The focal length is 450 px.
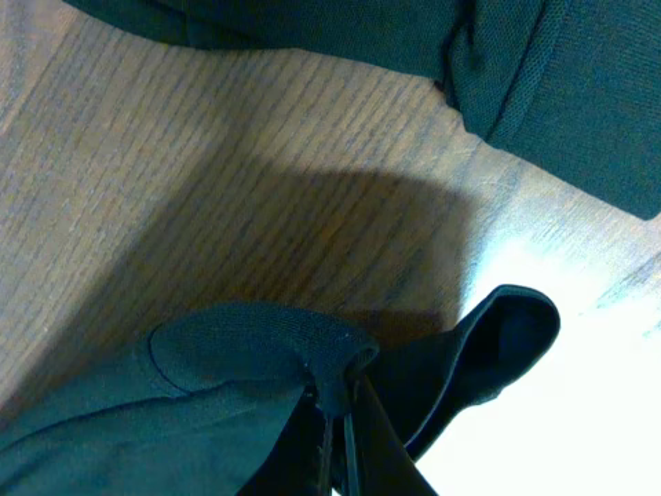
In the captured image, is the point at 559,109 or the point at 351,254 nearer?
the point at 559,109

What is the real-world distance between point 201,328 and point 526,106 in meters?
0.14

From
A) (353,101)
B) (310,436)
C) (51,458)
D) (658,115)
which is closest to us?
(310,436)

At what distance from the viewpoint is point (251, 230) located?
0.18 metres

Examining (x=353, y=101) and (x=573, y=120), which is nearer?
(x=573, y=120)

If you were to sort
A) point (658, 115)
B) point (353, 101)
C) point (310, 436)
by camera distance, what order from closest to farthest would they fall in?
point (310, 436)
point (658, 115)
point (353, 101)

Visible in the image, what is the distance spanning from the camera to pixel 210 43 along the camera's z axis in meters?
0.15

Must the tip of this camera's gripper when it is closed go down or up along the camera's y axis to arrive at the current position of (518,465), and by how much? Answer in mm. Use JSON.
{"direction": "down", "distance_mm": 60}

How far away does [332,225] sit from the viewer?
173mm

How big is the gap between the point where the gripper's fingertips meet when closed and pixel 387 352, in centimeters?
8.9

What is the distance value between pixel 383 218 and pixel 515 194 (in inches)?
1.96

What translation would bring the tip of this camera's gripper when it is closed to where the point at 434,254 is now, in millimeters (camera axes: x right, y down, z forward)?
(38, -32, 78)

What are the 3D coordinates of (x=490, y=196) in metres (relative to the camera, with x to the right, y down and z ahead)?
(0.060, -0.019, 0.166)

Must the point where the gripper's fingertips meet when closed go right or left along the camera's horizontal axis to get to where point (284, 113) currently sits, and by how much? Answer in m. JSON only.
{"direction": "left", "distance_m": 0.019}

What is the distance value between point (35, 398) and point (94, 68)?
147mm

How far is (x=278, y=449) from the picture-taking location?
6.4 cm

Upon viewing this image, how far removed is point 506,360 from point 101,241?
16.5cm

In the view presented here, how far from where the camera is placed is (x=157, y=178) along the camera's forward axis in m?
0.17

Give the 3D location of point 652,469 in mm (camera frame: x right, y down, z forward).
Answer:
(138, 95, 187)

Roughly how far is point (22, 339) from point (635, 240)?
255 mm

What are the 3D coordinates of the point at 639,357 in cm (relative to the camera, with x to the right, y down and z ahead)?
(12.4, 4.4, 17.6)

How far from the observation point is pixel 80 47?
6.46 inches

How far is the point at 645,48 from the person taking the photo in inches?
4.87

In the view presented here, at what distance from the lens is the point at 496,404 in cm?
18.5

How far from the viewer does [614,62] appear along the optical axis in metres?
0.12

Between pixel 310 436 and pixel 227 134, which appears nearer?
pixel 310 436

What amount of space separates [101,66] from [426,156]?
4.90 inches
